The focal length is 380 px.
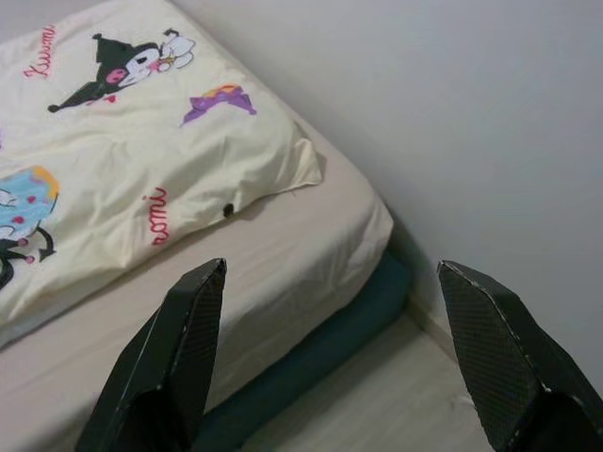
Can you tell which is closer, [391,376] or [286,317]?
[286,317]

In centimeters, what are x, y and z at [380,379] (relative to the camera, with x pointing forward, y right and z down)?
(79.4, 16.0, 32.0)

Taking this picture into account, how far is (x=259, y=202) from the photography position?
563mm

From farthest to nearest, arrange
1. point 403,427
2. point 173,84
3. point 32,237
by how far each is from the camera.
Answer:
point 403,427 → point 173,84 → point 32,237

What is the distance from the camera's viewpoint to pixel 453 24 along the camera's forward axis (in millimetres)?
400

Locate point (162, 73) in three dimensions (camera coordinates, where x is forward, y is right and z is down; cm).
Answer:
(66.6, -24.0, -25.8)

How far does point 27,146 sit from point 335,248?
0.500 metres

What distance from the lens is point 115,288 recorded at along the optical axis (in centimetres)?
49.3

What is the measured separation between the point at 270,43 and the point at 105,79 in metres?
0.304

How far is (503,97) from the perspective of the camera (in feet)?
1.309

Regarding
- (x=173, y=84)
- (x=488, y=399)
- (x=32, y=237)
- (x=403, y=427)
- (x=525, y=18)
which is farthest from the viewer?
(x=403, y=427)

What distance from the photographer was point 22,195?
521 millimetres

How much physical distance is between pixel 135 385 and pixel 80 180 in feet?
1.787

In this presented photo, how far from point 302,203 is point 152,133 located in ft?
0.808

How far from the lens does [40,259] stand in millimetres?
482

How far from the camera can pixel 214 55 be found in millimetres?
681

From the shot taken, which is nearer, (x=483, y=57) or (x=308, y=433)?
(x=483, y=57)

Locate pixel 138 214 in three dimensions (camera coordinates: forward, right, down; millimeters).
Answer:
(503, -212, -12)

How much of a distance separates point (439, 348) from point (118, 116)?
74.9 cm

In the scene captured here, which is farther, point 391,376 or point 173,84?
point 391,376

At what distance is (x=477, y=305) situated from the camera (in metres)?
0.092

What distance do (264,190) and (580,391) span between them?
504 millimetres

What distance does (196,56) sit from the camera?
0.683 m
